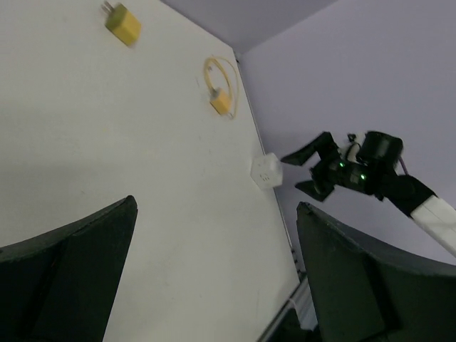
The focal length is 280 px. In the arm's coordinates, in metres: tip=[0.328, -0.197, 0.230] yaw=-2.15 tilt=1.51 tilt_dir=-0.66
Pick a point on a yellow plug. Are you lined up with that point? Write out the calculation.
Yellow plug: pixel (122, 23)
Where the gripper would land, going straight down: (28, 265)
Offset right in the image ≈ -0.019 m (measured parallel to the ground, though from here the point appears right of the landing spot)
Offset up in the image ≈ 0.347 m
Image right, in the arm's axes = (cos(yaw), sin(yaw)) = (cos(-2.15), sin(-2.15)) = (-0.547, -0.837)
Image up, in the arm's axes = (-sin(yaw), cos(yaw)) = (0.837, -0.547)
Move = offset right · image right + offset up · image up = -0.019 · (-0.547, -0.837) + 0.347 · (0.837, -0.547) = (0.301, -0.174) m
Goal = tip + move = (0.328, -0.197) + (0.301, -0.174) = (0.629, -0.371) m
Length of the move = √(0.301² + (-0.174)²) = 0.348 m
Lined up (within 0.02 m)? 0.348 ≥ 0.02, so no
